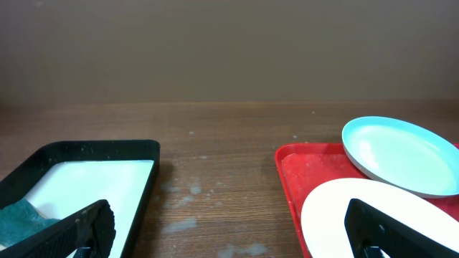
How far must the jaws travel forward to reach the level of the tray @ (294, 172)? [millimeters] 232 mm
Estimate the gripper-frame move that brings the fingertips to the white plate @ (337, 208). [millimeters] 141 mm right, 154 mm down, 157 mm forward
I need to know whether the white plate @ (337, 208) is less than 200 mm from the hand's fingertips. no
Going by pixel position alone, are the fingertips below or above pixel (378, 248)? above
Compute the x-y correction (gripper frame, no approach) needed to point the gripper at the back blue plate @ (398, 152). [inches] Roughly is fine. 12 in right, 6 in down
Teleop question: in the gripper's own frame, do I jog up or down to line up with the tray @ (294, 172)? down
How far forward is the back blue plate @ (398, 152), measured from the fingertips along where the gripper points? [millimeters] 279 mm
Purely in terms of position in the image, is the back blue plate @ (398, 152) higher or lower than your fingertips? higher
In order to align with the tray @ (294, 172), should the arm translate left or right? right
